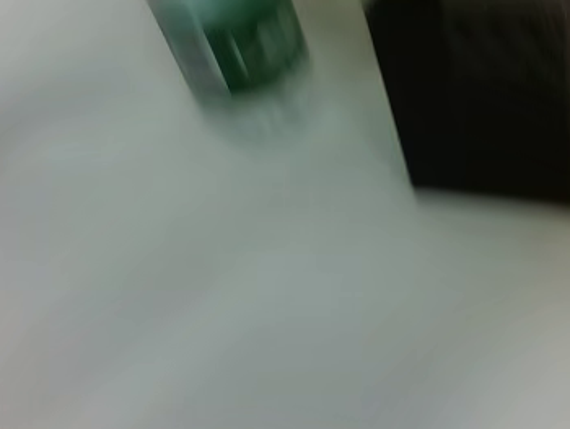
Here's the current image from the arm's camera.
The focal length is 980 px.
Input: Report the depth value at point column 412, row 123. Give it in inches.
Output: 15.3 in.
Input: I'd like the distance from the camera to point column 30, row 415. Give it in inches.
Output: 15.9 in.
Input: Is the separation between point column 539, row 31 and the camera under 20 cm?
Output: No.
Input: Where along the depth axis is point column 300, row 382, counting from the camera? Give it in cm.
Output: 37.8 cm.
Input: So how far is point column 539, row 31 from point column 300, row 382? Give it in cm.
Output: 15.7 cm.
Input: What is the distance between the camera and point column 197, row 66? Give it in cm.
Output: 43.3 cm.
